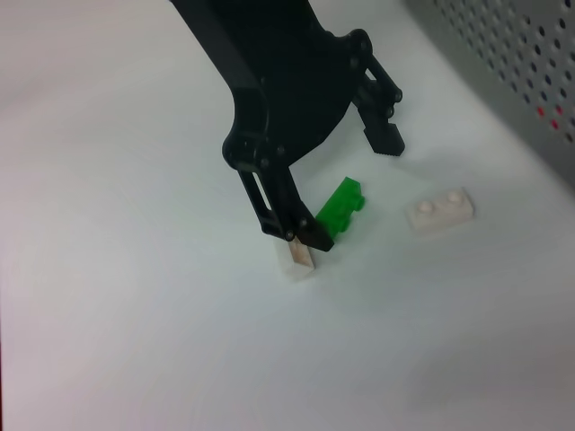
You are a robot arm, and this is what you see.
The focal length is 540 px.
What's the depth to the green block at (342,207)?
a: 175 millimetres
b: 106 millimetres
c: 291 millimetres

c

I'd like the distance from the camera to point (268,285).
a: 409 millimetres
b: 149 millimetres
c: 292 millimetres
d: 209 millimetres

c

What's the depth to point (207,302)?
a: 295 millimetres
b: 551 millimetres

a

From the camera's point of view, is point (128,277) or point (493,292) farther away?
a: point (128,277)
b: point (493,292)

a

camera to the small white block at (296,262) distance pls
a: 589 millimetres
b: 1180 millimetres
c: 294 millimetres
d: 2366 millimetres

c

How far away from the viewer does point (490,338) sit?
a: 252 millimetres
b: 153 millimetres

a

